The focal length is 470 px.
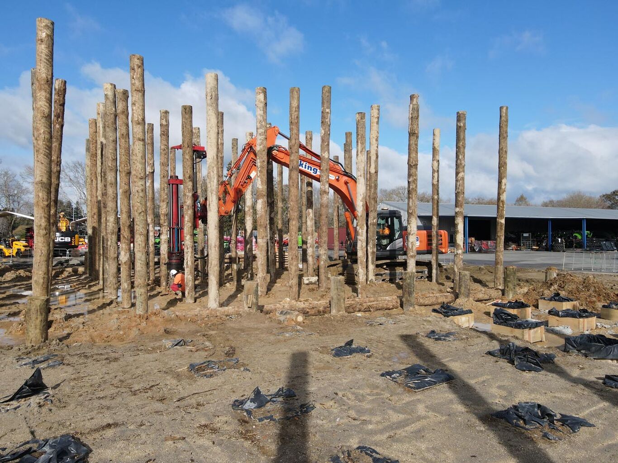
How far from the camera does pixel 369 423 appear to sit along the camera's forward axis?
178 inches

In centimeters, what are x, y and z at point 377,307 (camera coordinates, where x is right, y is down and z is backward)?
(151, 167, -1029)

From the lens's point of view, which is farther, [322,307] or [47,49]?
[322,307]

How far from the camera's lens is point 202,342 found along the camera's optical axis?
745 cm

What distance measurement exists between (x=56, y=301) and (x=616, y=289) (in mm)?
14717

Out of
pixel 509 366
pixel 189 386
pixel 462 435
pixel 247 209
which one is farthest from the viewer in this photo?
pixel 247 209

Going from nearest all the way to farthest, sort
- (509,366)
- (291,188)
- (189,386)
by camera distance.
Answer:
(189,386) < (509,366) < (291,188)

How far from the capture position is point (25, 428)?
14.0 feet

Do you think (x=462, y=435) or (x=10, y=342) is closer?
(x=462, y=435)

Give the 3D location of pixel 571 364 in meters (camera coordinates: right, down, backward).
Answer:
(3.68, 1.86, -6.58)

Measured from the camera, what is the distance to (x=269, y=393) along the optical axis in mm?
5195

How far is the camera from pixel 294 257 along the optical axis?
10531mm

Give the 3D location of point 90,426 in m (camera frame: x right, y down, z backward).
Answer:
(-2.02, 1.80, -4.33)

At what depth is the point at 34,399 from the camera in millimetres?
4922

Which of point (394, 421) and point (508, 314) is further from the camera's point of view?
point (508, 314)

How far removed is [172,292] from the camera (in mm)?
12242

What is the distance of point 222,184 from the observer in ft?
41.7

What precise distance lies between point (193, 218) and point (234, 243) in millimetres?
3577

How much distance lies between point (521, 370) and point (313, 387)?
288cm

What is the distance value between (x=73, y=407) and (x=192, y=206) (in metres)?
6.11

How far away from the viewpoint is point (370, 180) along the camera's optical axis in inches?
533

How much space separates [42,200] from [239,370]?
166 inches

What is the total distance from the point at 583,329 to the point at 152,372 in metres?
7.88
